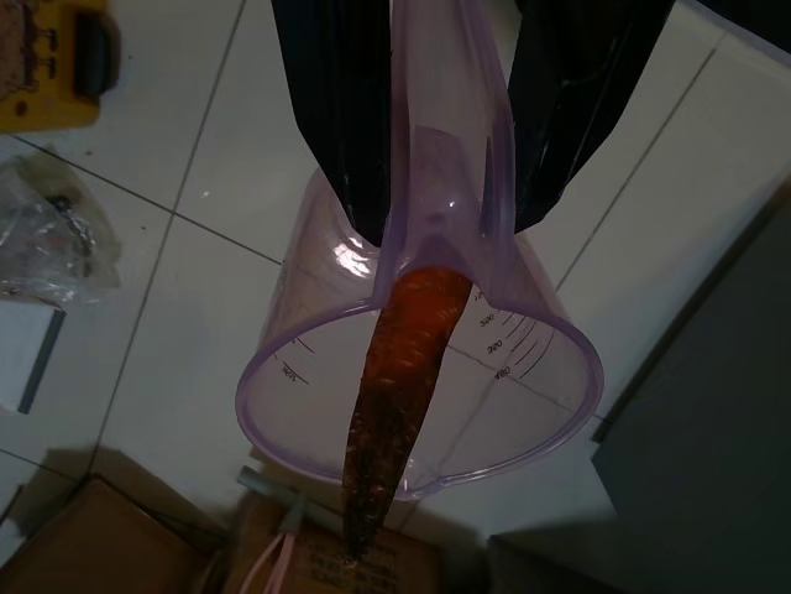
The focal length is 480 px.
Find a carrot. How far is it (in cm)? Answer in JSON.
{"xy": [396, 396], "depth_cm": 9.6}
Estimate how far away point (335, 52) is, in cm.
6.4
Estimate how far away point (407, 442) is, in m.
0.104
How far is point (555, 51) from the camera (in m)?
0.067
